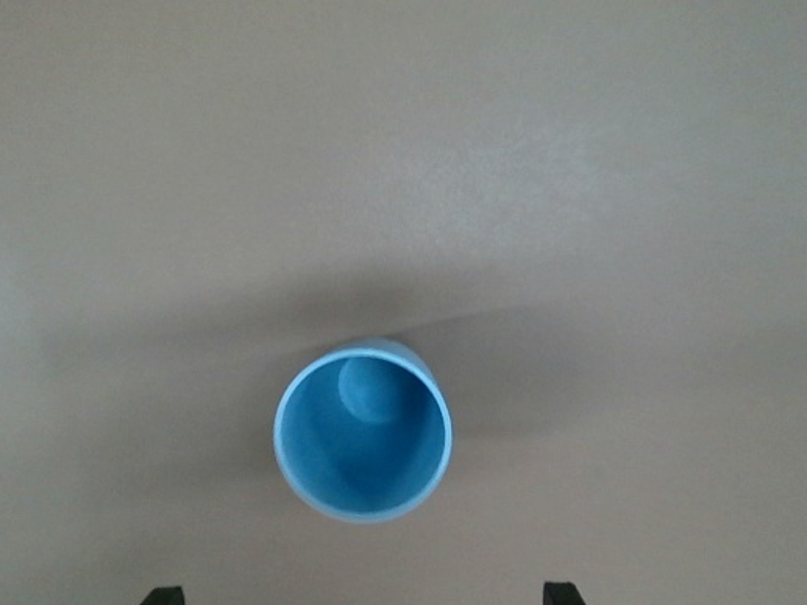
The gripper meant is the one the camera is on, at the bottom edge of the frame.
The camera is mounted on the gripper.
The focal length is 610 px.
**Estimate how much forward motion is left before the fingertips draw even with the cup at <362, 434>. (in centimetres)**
approximately 19.8 cm

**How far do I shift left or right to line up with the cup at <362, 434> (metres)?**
left: 0.012 m

